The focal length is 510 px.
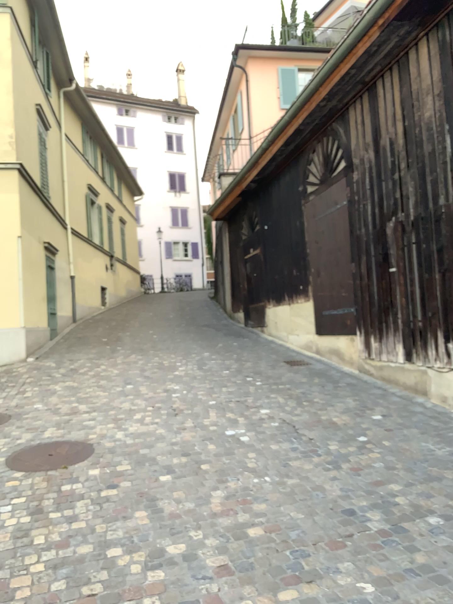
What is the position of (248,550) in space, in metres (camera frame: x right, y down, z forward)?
(0.11, 1.39, 2.83)

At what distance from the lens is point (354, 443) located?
14.8 ft

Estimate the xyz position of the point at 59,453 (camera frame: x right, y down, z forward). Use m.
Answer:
(-1.49, 1.35, 4.49)

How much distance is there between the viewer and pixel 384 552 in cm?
275

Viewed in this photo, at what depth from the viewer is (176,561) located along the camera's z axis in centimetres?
275

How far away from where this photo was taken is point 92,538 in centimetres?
302

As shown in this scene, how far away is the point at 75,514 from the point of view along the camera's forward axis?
3316 mm

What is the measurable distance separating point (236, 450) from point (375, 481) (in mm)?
1233

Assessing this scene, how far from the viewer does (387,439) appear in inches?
181

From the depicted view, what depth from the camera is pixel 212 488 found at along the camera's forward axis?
365 centimetres

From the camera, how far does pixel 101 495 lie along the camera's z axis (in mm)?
3592

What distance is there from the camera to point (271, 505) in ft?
11.0

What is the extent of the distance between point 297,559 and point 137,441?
2393mm

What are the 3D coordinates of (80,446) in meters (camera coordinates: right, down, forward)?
(-1.35, 1.34, 4.66)
